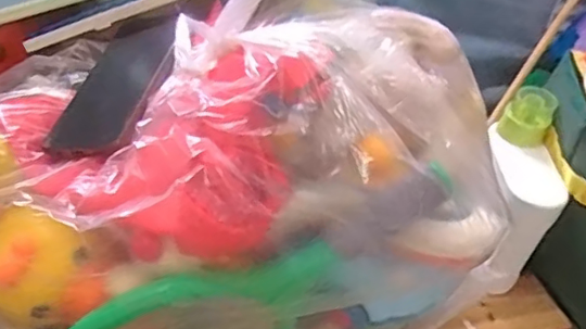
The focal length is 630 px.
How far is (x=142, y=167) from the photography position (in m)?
0.421

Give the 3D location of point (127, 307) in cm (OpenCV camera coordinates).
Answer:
(-11.6, 10.0, 41.9)

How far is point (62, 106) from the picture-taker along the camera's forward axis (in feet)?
1.672

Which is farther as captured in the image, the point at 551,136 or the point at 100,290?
the point at 551,136

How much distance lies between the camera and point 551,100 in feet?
2.346

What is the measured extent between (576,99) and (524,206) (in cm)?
12.2

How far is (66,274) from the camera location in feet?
1.411

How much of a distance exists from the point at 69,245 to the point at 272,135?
0.546 ft

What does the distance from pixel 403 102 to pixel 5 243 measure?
0.305 meters

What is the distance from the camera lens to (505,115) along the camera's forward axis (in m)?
0.748

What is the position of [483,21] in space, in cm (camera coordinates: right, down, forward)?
(24.5, -18.7, 89.8)

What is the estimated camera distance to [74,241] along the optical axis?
0.429 m

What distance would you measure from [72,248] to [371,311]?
252 millimetres

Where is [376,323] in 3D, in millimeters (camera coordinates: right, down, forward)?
(69, 138, 546)

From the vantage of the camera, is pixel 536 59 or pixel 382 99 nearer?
pixel 382 99

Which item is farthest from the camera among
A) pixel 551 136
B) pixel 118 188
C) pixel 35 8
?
pixel 551 136

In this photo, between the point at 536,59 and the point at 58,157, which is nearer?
the point at 58,157

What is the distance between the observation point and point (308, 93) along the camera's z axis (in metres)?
0.446

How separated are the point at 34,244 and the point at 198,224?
13.1cm

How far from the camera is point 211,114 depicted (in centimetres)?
39.4

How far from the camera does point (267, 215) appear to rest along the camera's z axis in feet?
1.315

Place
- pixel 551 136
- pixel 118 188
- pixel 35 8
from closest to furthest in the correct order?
pixel 118 188
pixel 35 8
pixel 551 136
